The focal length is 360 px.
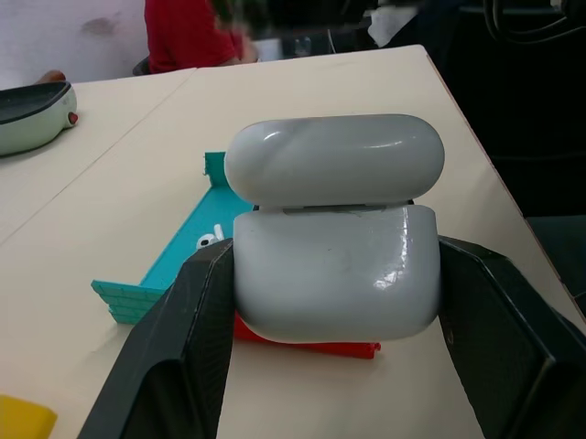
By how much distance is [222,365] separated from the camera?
0.079m

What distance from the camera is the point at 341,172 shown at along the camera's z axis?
79 mm

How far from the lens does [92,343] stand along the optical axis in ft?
0.672

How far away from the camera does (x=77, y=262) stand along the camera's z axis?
0.270m

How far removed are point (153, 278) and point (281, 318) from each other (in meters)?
0.182

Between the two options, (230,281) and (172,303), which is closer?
(172,303)

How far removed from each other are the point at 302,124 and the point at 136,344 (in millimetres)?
56

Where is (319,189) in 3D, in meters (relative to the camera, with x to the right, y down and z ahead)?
(0.007, -0.007, 0.081)

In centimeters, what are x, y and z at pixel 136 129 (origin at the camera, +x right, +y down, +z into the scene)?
(-20.6, -12.7, 48.9)

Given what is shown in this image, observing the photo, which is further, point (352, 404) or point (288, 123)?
point (352, 404)

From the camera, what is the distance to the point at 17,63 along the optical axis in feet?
2.709

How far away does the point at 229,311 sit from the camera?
0.285 feet

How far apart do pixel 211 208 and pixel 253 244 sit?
216 mm

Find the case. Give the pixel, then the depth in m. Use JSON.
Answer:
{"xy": [335, 243], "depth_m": 0.083}

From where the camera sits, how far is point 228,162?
3.35 inches

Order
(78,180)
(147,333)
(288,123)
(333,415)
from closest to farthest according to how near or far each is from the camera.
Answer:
1. (147,333)
2. (288,123)
3. (333,415)
4. (78,180)

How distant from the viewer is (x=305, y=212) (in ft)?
0.285
